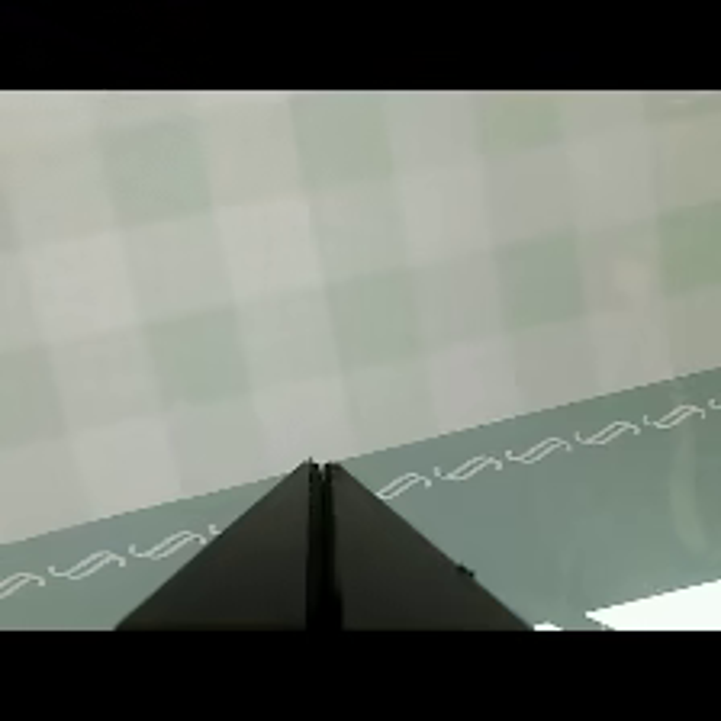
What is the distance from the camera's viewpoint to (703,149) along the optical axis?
0.350 m

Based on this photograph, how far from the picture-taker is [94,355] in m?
0.319

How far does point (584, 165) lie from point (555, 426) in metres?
0.118

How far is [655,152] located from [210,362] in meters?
0.218

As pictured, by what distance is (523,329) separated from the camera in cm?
34.9

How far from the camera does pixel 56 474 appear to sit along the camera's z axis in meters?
0.323

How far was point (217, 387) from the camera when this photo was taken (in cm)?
32.9

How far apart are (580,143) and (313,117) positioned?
0.119 metres

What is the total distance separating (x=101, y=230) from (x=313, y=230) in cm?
8.6

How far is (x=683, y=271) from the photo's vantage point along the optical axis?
0.358 meters

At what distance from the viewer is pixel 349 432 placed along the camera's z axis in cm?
34.2

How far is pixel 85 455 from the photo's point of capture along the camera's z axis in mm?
324

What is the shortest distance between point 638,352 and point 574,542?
3.75 inches

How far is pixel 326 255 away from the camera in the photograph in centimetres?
32.9

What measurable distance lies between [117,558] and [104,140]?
0.174m

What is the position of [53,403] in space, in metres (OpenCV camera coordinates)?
(-0.117, 0.013, 0.319)

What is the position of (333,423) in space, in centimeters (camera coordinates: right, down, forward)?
(-0.1, 2.2, 34.0)

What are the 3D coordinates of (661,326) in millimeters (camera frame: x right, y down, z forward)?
(152, -22, 361)
